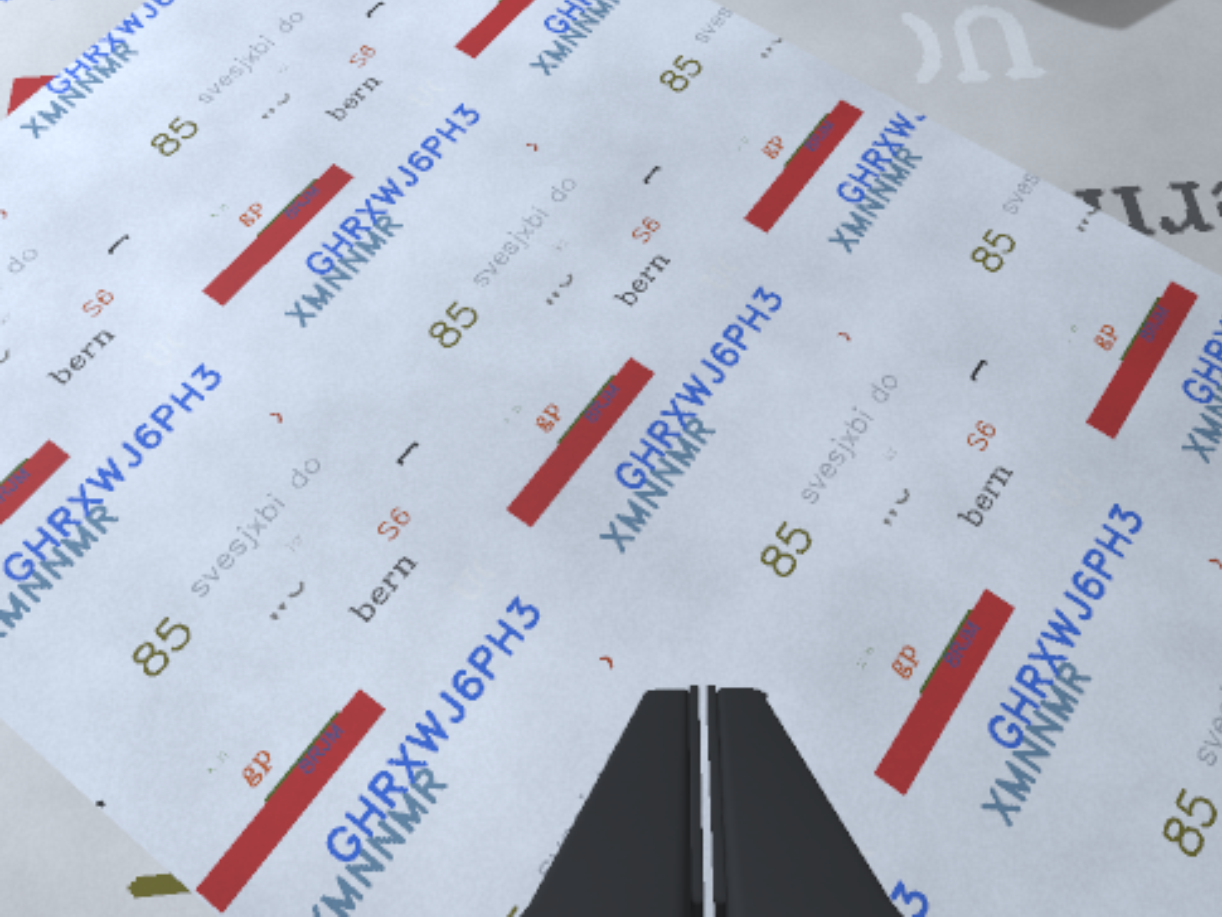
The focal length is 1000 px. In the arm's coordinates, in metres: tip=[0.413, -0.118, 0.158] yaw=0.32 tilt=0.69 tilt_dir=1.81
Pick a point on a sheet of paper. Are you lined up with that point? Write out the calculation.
Sheet of paper: at (613, 452)
Where the gripper would land if lowered straight down: (679, 759)
Gap right in the picture ≈ -0.011 m
Gap up in the picture ≈ 0.058 m
Picture right, in the arm's axes = (cos(yaw), sin(yaw)) = (cos(0.32), sin(0.32)) = (0.949, 0.315)
Picture up, in the arm's axes = (-sin(yaw), cos(yaw)) = (-0.315, 0.949)
Move = gap right × picture right + gap up × picture up = -0.011 × (0.949, 0.315) + 0.058 × (-0.315, 0.949) = (-0.029, 0.052) m
New position = tip + move = (0.413, -0.118) + (-0.029, 0.052) = (0.384, -0.066) m
Distance to move = √((-0.029)² + 0.052²) = 0.060 m
Lined up (within 0.02 m)? 0.060 ≥ 0.02, so no
